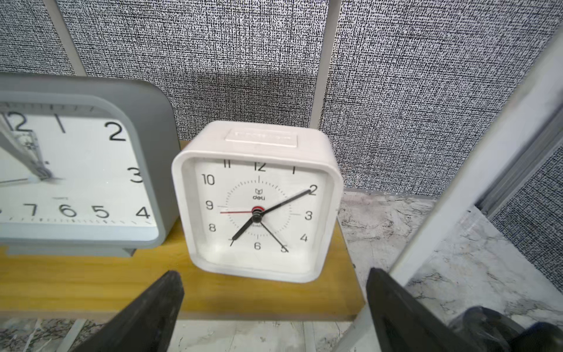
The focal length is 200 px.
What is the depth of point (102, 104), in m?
0.093
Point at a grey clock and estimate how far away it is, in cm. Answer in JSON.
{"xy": [91, 147], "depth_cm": 11.4}
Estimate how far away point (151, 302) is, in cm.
7.4
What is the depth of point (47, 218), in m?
0.136
